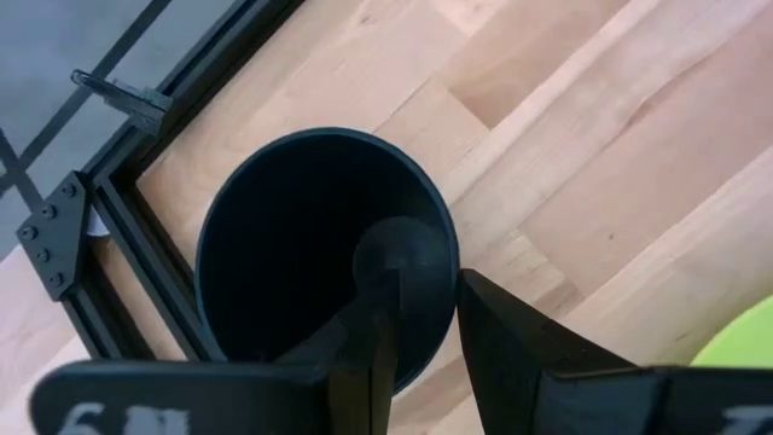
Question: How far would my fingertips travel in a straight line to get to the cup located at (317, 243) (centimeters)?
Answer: 6.5 cm

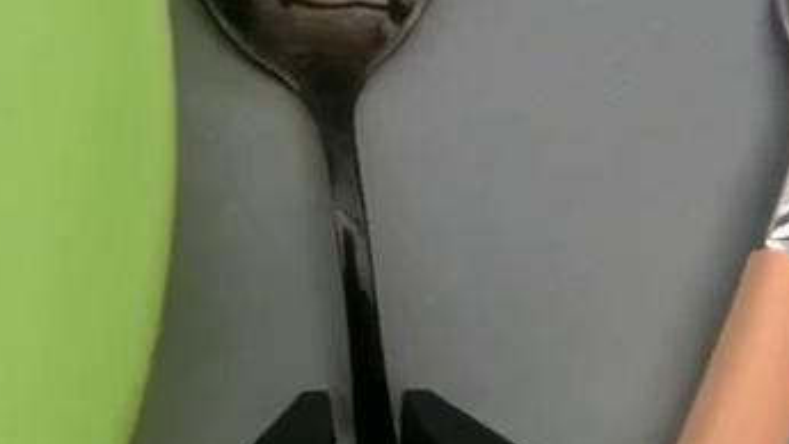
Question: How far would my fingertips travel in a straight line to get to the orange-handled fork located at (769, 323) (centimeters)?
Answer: 5.8 cm

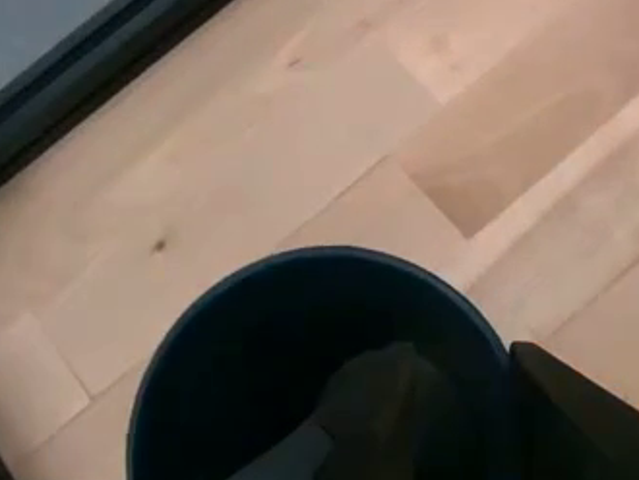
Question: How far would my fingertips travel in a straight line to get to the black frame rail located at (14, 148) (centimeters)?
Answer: 22.6 cm

